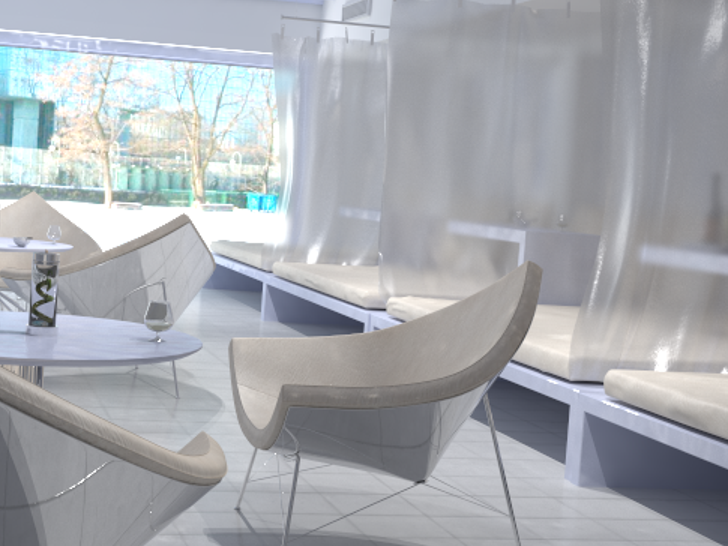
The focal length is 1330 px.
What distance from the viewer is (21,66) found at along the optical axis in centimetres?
1246

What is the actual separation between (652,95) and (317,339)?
4.69 ft

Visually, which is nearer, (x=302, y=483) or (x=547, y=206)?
(x=302, y=483)

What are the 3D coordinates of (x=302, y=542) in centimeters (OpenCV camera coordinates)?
(-16, 69, 344)

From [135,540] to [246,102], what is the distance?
11425 mm

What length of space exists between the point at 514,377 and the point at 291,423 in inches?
81.1

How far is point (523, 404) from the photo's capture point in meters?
6.05

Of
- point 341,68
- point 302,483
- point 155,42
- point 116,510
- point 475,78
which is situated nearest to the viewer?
point 116,510

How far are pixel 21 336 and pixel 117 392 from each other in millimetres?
2565

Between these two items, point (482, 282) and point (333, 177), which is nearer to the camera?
point (482, 282)

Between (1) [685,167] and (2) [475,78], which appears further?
(2) [475,78]

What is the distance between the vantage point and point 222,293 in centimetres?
1042

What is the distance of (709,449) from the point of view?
3720 millimetres

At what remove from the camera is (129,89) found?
12.8 m

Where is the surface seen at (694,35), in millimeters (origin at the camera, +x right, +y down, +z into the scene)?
(1071, -779, 4476)

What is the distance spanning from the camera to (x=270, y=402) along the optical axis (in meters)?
3.58

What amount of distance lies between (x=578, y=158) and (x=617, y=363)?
255 centimetres

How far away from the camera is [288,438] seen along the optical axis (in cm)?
307

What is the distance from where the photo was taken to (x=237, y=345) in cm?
373

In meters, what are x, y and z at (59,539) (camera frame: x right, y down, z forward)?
(-0.43, 0.38, 1.86)

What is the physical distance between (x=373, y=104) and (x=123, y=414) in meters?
4.27

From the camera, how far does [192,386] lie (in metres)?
5.76

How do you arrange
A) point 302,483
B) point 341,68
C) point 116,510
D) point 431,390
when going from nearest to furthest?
point 116,510 < point 431,390 < point 302,483 < point 341,68
